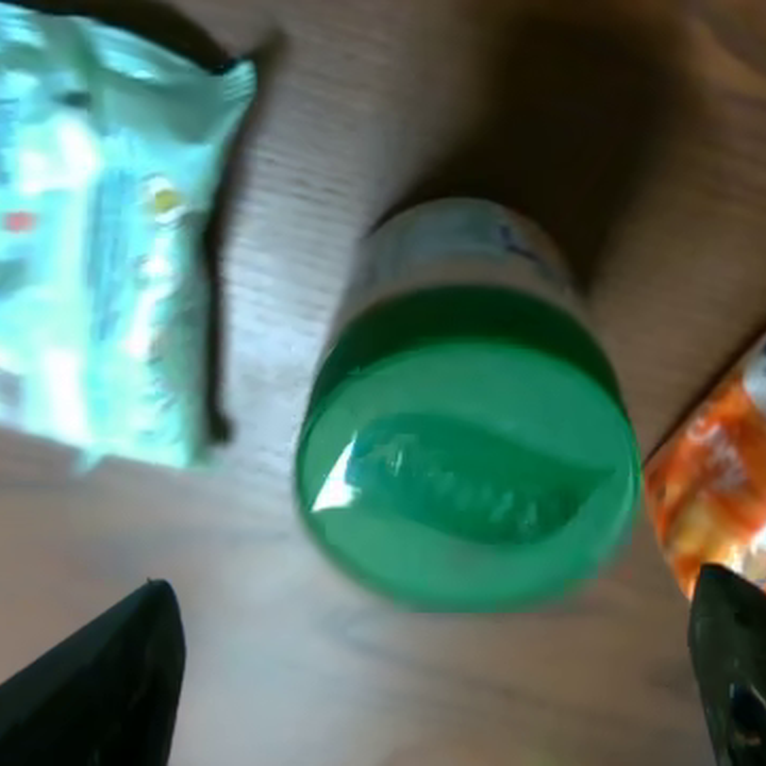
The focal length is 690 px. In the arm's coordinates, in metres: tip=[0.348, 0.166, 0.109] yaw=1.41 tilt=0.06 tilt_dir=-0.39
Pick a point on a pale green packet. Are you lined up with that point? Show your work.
Pale green packet: pixel (75, 128)
Going straight down, the gripper lands at: (424, 476)
Offset right in the picture ~ -0.082 m
Offset up in the picture ~ 0.051 m
Picture right, in the arm's axes = (cos(yaw), sin(yaw)) = (cos(1.41), sin(1.41)) = (0.160, 0.987)
Picture up, in the arm's axes = (-sin(yaw), cos(yaw)) = (-0.987, 0.160)
Move = offset right * picture right + offset up * picture up = -0.082 * (0.160, 0.987) + 0.051 * (-0.987, 0.160) = (-0.063, -0.073) m
Target = tip + move = (0.348, 0.166) + (-0.063, -0.073) = (0.285, 0.093) m
Length of the move = sqrt((-0.063)**2 + (-0.073)**2) = 0.096 m
Lined up (within 0.02 m)? 0.096 >= 0.02, so no
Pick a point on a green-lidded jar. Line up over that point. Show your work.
Green-lidded jar: pixel (467, 458)
Going straight down, the gripper lands at: (424, 476)
Offset right in the picture ~ 0.007 m
Offset up in the picture ~ 0.004 m
Picture right, in the arm's axes = (cos(yaw), sin(yaw)) = (cos(1.41), sin(1.41)) = (0.160, 0.987)
Picture up, in the arm's axes = (-sin(yaw), cos(yaw)) = (-0.987, 0.160)
Move = offset right * picture right + offset up * picture up = 0.007 * (0.160, 0.987) + 0.004 * (-0.987, 0.160) = (-0.003, 0.008) m
Target = tip + move = (0.348, 0.166) + (-0.003, 0.008) = (0.345, 0.174) m
Length of the move = sqrt((-0.003)**2 + 0.008**2) = 0.009 m
Already lined up (within 0.02 m)? 0.009 < 0.02, so yes
